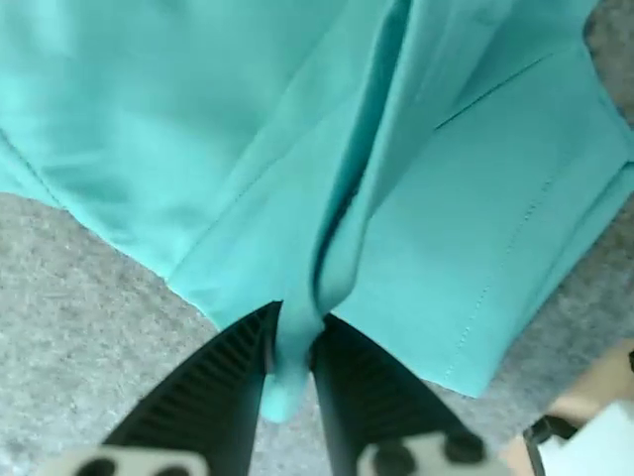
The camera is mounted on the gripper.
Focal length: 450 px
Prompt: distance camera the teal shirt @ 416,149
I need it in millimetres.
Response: 158 mm

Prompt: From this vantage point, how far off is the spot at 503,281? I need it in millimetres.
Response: 173 mm

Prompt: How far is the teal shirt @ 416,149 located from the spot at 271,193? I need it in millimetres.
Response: 54 mm

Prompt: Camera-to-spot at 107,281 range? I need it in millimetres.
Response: 197 mm

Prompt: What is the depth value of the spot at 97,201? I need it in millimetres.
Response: 169 mm

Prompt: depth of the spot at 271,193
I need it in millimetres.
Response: 159 mm

